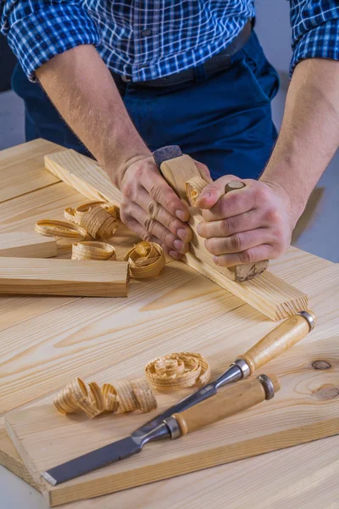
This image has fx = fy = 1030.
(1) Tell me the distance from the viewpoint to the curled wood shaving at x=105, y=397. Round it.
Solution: Approx. 0.9 metres.
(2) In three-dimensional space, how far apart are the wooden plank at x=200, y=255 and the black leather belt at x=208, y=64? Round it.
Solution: Approx. 0.5 metres.
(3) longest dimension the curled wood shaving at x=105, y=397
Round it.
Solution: Approx. 0.1 metres.
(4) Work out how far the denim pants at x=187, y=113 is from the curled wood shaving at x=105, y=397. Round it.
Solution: Approx. 0.7 metres.
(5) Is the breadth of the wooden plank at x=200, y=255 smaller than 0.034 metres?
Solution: Nope.
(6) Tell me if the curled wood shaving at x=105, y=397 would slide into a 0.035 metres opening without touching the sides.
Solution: Yep.
